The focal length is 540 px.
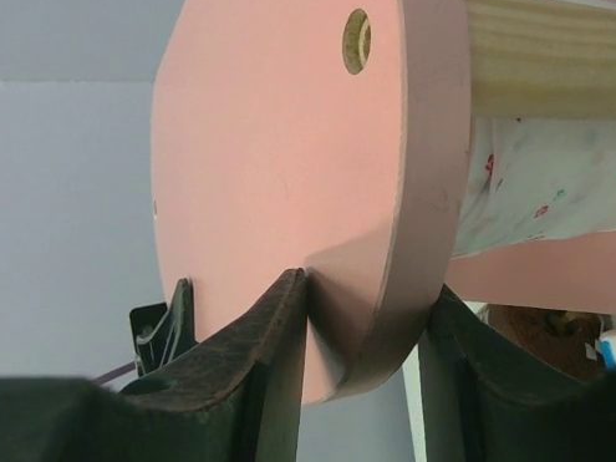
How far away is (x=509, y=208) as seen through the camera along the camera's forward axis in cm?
17.4

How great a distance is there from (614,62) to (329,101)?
2.77 inches

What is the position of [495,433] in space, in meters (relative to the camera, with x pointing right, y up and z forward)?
(0.021, -0.022, 0.058)

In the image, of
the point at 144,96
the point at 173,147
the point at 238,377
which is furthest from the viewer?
the point at 144,96

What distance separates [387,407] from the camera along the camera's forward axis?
33.40 inches

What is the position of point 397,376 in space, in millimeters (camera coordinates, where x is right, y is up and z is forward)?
(145, -232, 858)

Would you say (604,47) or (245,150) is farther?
(245,150)

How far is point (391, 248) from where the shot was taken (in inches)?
4.19

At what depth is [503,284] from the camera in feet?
1.013

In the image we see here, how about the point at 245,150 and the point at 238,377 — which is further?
the point at 245,150

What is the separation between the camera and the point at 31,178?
0.719 metres

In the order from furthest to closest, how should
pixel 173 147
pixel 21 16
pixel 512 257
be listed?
pixel 21 16 > pixel 173 147 > pixel 512 257

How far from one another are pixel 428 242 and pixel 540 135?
0.080 m

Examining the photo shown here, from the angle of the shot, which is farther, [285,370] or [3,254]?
[3,254]

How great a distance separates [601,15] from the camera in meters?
0.123

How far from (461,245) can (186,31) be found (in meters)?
0.184

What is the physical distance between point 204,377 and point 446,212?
0.183 ft

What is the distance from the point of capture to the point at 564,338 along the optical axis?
444mm

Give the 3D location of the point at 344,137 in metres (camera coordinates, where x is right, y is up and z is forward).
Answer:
(0.008, 0.021, 0.122)

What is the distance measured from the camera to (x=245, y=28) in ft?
0.615

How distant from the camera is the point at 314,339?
143mm

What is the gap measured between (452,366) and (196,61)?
0.218 meters

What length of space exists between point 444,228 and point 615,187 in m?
0.122
